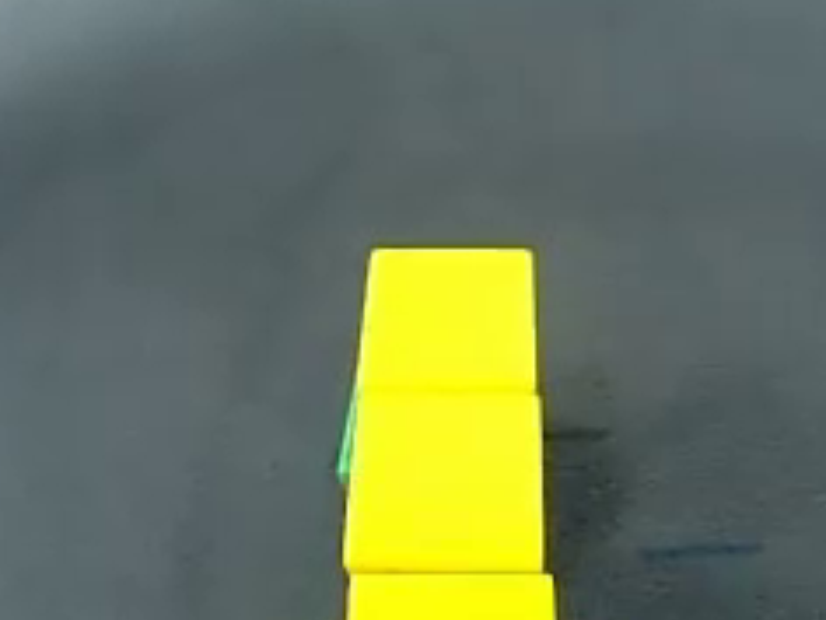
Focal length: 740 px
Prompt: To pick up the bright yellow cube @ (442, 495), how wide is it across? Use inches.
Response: 1.1 inches

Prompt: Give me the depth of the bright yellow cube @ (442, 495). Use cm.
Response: 11.0 centimeters

